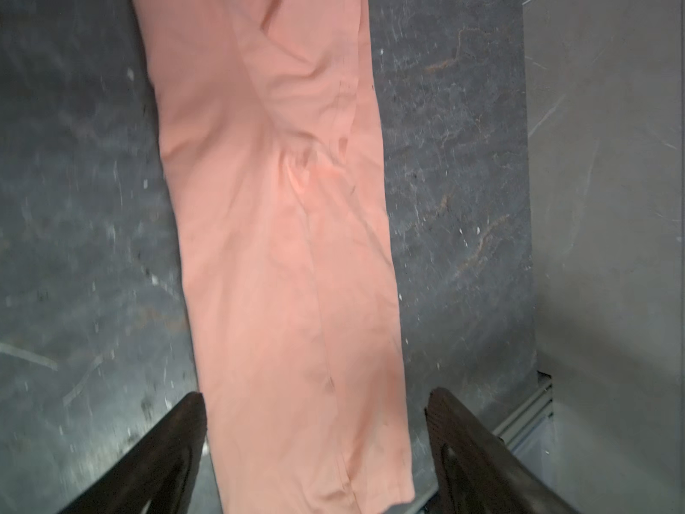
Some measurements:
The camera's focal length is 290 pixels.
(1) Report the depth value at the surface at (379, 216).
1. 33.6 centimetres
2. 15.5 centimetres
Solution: 1
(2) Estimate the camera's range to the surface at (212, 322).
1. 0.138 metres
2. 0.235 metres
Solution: 2
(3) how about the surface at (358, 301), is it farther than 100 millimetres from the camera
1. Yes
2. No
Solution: 1
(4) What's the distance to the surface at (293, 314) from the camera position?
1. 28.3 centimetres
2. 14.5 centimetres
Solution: 1
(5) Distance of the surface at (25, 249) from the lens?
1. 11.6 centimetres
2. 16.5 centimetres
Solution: 2
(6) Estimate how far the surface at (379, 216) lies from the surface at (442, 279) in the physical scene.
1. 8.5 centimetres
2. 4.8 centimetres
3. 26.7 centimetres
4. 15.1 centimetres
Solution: 4
